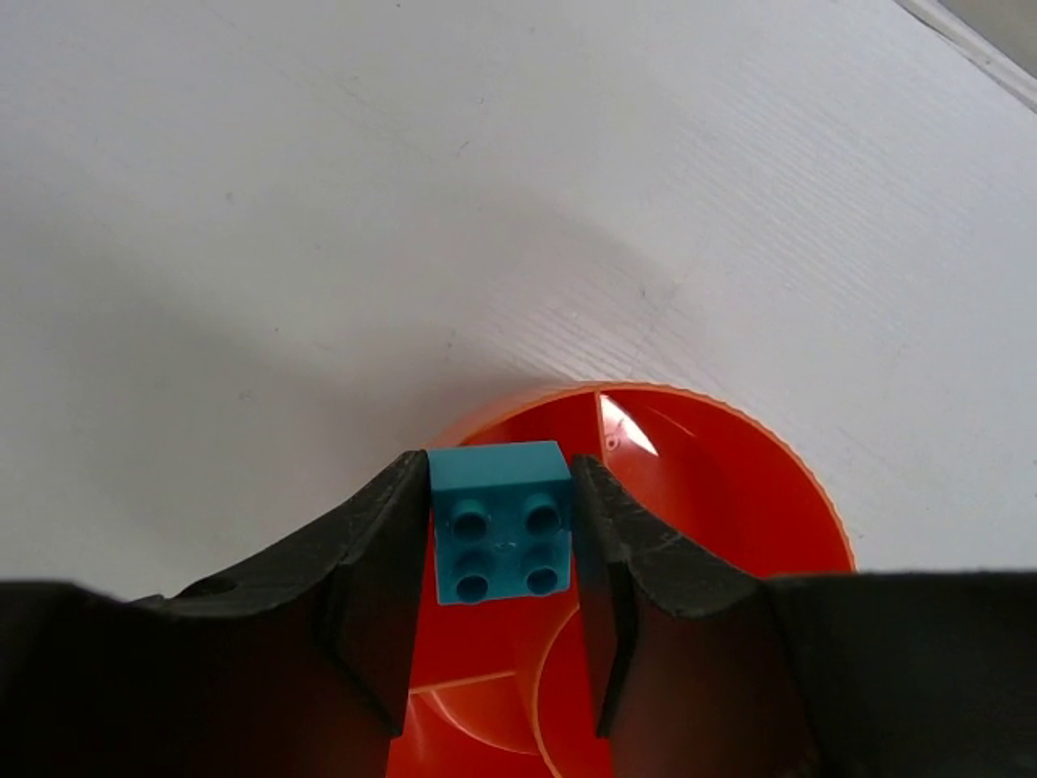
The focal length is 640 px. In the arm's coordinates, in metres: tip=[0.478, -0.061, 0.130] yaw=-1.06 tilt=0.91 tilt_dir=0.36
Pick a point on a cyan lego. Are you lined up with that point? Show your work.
Cyan lego: at (499, 525)
Going straight down, the gripper lands at: (498, 467)
Gap right in the image: about -0.001 m
Gap up in the image: about -0.012 m
Image right, in the arm's axes = (cos(yaw), sin(yaw)) = (cos(-1.06), sin(-1.06)) = (0.489, -0.872)
Image up, in the arm's axes = (-sin(yaw), cos(yaw)) = (0.872, 0.489)
Move = gap right * image right + gap up * image up = -0.001 * (0.489, -0.872) + (-0.012) * (0.872, 0.489) = (-0.011, -0.005) m
New position = tip + move = (0.478, -0.061) + (-0.011, -0.005) = (0.467, -0.066) m
Length of the move = sqrt((-0.011)^2 + (-0.005)^2) = 0.012 m
Lined up (within 0.02 m)? 0.012 < 0.02, so yes
